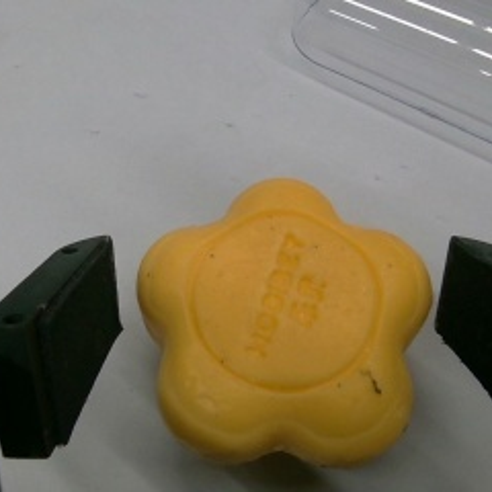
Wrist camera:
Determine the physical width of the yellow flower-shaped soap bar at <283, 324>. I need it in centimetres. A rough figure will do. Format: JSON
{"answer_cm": 6}

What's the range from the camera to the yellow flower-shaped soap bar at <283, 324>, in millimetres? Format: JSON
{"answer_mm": 87}

